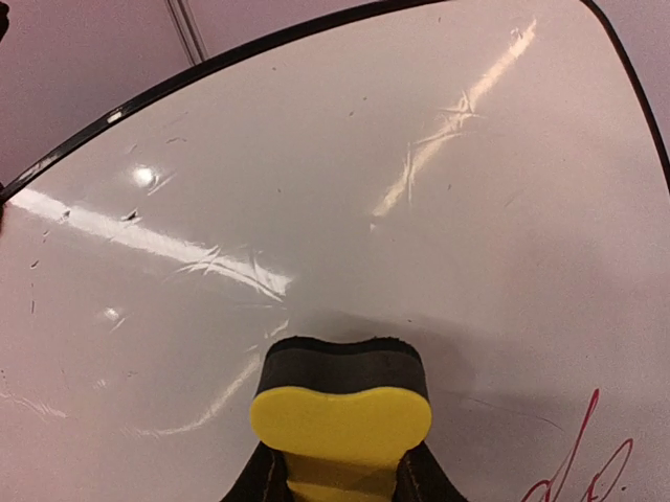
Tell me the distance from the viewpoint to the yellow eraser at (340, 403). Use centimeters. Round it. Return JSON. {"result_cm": 7}
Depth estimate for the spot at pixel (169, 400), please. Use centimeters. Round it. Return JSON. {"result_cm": 11}
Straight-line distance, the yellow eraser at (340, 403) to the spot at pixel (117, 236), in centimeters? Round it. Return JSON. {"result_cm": 9}
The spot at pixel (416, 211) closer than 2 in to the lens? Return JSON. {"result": false}
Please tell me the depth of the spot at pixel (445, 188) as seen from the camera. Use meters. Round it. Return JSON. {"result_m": 0.10}
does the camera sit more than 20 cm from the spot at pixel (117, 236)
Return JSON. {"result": false}
